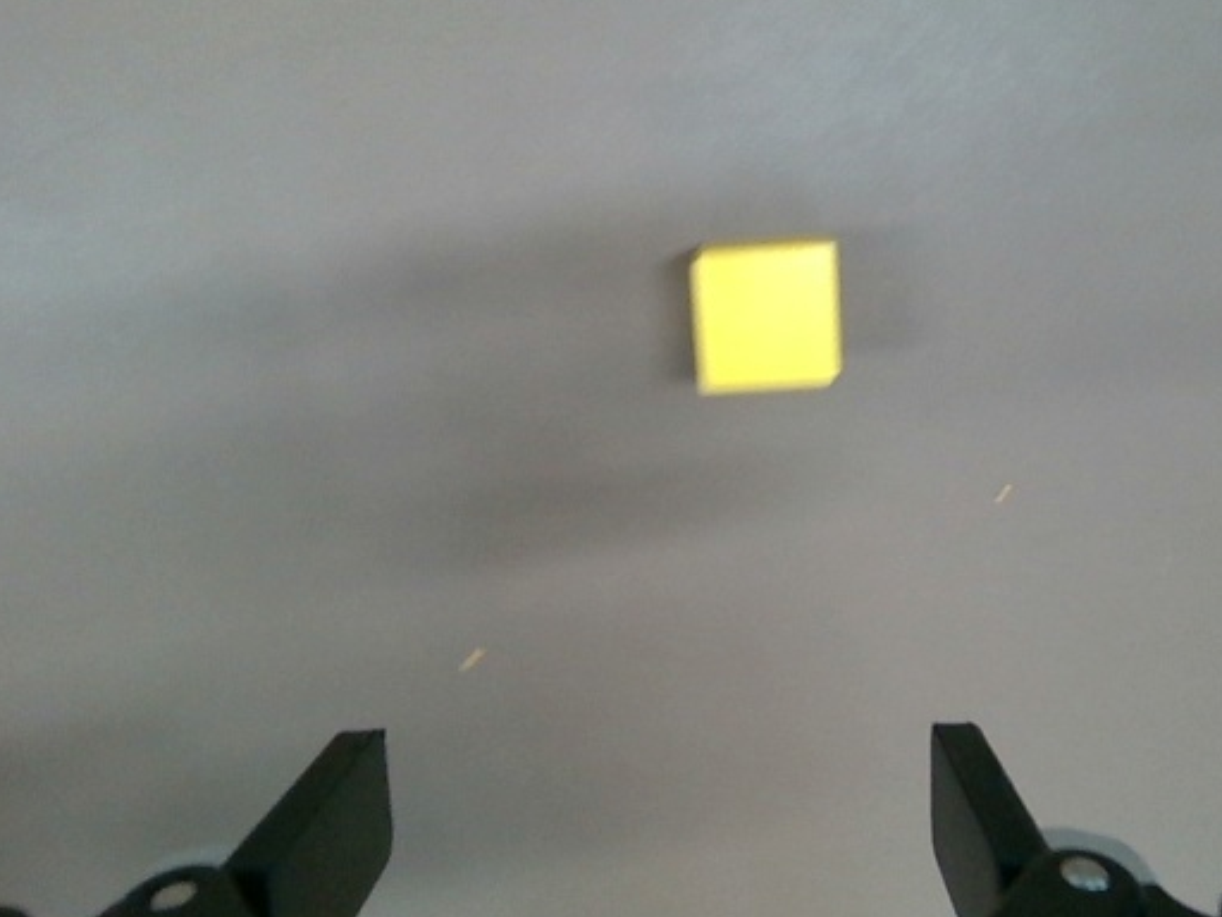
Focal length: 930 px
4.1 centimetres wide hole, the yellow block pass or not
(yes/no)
no
